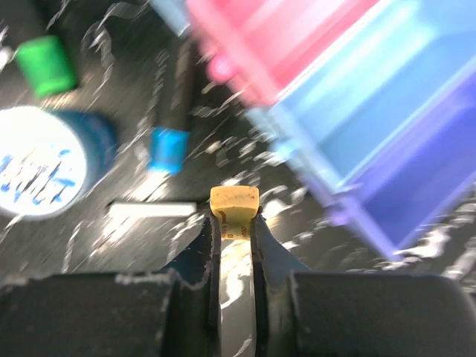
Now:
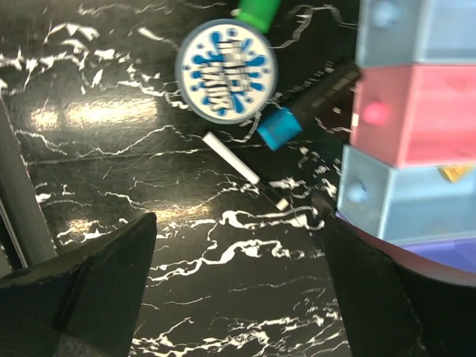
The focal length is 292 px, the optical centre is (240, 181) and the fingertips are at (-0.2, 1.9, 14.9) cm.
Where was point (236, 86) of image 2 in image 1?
[47, 168]
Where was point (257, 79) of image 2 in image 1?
[58, 148]
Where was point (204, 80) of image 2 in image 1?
[16, 188]
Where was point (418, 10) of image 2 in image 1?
out of view
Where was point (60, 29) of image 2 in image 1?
out of view
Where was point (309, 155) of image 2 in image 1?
[224, 145]
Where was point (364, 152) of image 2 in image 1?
[252, 107]
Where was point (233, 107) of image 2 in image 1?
[63, 186]
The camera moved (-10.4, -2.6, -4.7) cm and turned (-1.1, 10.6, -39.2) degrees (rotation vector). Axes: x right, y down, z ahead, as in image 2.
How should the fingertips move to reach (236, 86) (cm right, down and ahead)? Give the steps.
Match in image 1: (47, 168)
Lens distortion: small
Without the rotation = (47, 168) rotated by (1.1, -10.6, 39.2) degrees = (26, 4)
Disparity in x = 26 − 236 = -210 px
Pixels from centre = 26 − 240 = -214 px
Depth = (focal length × move right − pixels from centre × move ahead) ÷ disparity = (292 × (-10.4) − (-214) × (-4.7)) ÷ (-210) = (-3036.8 − 1005.8) ÷ (-210) = -4042.6 ÷ (-210) = 19.3 cm
Right of the camera = (x − centre x) × depth ÷ focal length = (236 − 240) × 19.3 ÷ 292 = -0.3 cm
Down from the camera = (y − centre y) × depth ÷ focal length = (86 − 181) × 19.3 ÷ 292 = -6.3 cm
From the fingertips = (right, down, depth) − fingertips = (-0.3, -6.3, 19.3) − (-0.2, 1.9, 14.9) = (-0.1, -8.2, 4.4) cm
Would closing now pinch that exact spot? no
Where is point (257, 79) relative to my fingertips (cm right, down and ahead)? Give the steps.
Match in image 1: (58, 148)
Lens distortion: small
Without the rotation = (58, 148) rotated by (1.1, -10.6, 39.2) degrees = (52, -4)
Disparity in x = 52 − 257 = -205 px
Pixels from centre = 52 − 240 = -188 px
Depth = (focal length × move right − pixels from centre × move ahead) ÷ disparity = (292 × (-10.4) − (-188) × (-4.7)) ÷ (-205) = (-3036.8 − 883.6) ÷ (-205) = -3920.4 ÷ (-205) = 19.1 cm
Right of the camera = (x − centre x) × depth ÷ focal length = (257 − 240) × 19.1 ÷ 292 = 1.1 cm
Down from the camera = (y − centre y) × depth ÷ focal length = (79 − 181) × 19.1 ÷ 292 = -6.7 cm
From the fingertips = (right, down, depth) − fingertips = (1.1, -6.7, 19.1) − (-0.2, 1.9, 14.9) = (1.3, -8.6, 4.2) cm
Would closing now pinch that exact spot? no
